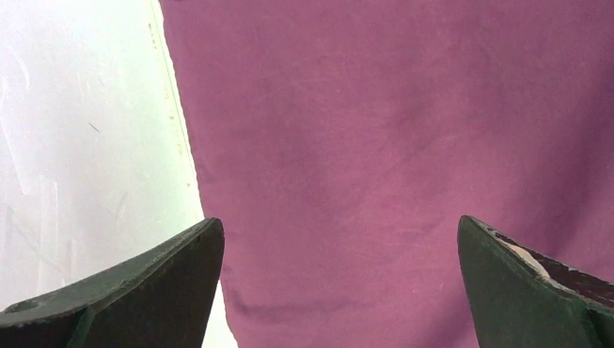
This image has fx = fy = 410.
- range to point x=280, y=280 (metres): 0.365
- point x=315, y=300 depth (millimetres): 350
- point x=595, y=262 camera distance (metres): 0.240
